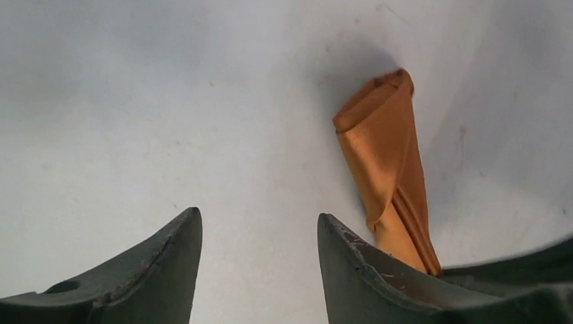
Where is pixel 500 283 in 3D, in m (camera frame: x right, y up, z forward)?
(0.134, -0.077, 0.235)

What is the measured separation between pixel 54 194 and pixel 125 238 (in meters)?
0.043

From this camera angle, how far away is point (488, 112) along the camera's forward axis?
33.1 cm

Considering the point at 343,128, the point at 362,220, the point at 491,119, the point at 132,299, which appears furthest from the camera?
the point at 491,119

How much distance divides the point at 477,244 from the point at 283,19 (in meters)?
0.301

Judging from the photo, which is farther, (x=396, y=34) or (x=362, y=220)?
(x=362, y=220)

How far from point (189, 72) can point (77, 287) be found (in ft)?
0.474

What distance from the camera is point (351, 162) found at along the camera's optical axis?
0.242 metres

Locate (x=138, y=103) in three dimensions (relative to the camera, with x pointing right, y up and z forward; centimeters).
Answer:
(-7.6, 3.0, 18.3)

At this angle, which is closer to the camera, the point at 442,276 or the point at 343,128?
the point at 343,128

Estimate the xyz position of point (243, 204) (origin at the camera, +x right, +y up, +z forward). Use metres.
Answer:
(-0.028, -0.027, 0.229)

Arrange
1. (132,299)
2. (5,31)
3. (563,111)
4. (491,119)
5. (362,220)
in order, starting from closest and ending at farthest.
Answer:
(132,299), (5,31), (362,220), (491,119), (563,111)

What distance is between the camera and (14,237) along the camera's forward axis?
0.550 ft

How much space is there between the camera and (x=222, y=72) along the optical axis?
0.665 feet

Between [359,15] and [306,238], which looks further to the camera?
[306,238]

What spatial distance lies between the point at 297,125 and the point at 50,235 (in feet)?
0.502

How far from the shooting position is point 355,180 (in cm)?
25.2

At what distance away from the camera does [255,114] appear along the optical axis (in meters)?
0.219

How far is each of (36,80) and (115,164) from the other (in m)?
0.053

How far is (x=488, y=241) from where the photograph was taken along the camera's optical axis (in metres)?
0.384

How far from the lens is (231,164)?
0.716 ft

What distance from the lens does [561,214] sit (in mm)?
448

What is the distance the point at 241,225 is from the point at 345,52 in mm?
130
